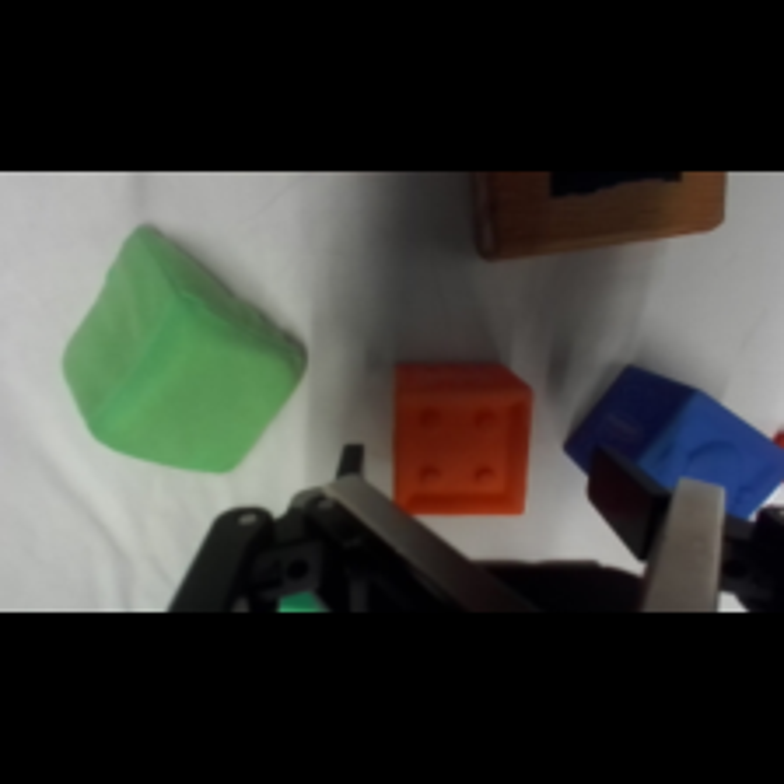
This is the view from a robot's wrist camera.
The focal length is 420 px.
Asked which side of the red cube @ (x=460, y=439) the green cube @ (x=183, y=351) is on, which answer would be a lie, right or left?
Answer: Right
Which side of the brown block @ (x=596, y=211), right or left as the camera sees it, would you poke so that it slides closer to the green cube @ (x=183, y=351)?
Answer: Right
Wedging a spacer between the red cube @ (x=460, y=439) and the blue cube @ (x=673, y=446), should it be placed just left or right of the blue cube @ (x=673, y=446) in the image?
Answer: Left
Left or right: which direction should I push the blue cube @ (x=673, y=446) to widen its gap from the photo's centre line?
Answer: Right
